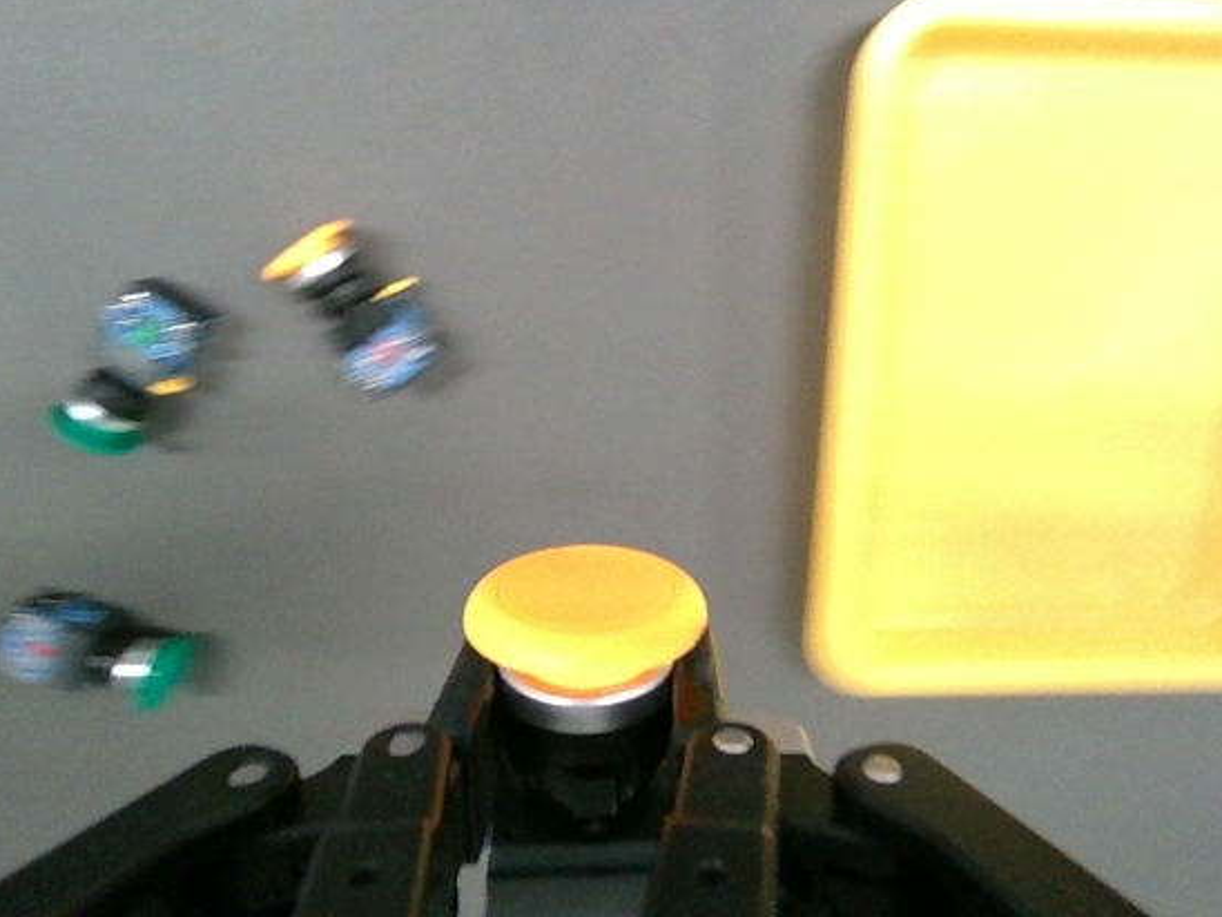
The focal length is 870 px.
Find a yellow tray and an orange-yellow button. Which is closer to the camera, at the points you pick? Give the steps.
Yellow tray: at (1075, 494), depth ≈ 44.6 cm
Orange-yellow button: at (574, 616), depth ≈ 13.6 cm
Comparison: 13.6 < 44.6
Closer: orange-yellow button
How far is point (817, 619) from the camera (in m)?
0.430
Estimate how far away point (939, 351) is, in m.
0.421
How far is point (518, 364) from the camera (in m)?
0.418
